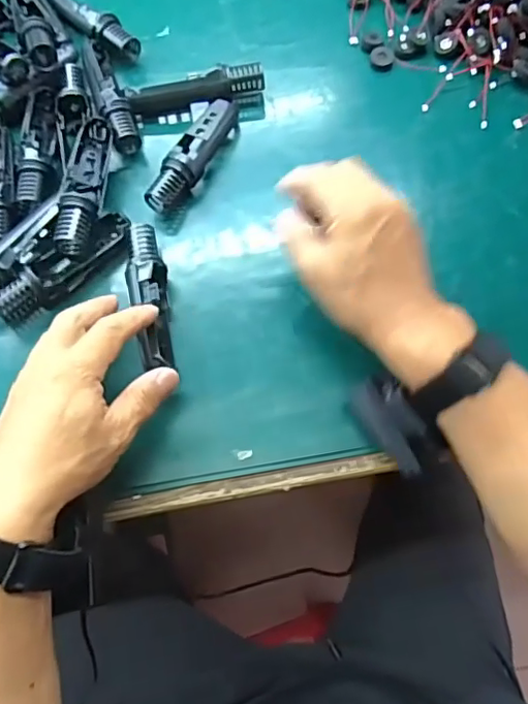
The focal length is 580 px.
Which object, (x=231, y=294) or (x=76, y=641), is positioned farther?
(x=76, y=641)

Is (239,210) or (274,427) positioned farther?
(239,210)

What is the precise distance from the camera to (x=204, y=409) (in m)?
0.43

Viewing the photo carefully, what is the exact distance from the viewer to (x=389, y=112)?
0.52m

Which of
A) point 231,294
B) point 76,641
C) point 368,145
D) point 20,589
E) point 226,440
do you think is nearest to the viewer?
point 20,589

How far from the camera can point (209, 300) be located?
0.46m

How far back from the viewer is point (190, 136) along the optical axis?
48.7cm

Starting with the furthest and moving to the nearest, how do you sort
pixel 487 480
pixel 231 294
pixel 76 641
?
pixel 76 641
pixel 231 294
pixel 487 480

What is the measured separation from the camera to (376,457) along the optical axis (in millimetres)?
408

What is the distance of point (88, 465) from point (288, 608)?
87.9 centimetres

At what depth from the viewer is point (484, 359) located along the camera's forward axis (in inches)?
13.58

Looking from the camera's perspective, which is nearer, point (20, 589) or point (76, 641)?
point (20, 589)

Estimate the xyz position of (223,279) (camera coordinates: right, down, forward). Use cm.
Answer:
(-3.2, -5.8, 46.2)

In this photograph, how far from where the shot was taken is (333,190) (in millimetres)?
372

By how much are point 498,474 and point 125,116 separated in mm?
402

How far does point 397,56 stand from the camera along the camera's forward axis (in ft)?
1.77

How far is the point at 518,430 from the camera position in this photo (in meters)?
0.33

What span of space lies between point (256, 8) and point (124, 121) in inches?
7.77

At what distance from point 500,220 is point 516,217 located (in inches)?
0.52

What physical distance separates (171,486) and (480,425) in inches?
8.19

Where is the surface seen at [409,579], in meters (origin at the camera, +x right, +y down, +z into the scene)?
(0.136, 0.213, 0.543)

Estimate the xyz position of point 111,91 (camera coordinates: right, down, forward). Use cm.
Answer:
(-13.0, -22.2, 49.2)

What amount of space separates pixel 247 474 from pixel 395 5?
0.46 m
